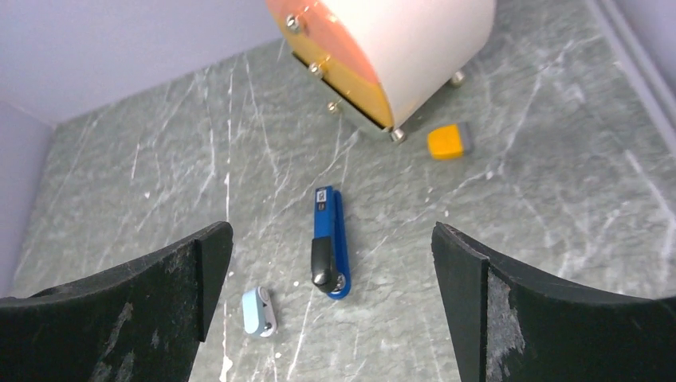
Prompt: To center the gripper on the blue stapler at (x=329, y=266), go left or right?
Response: Hmm, left.

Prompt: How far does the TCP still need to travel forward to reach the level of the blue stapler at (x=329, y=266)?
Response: About 11.6 cm.

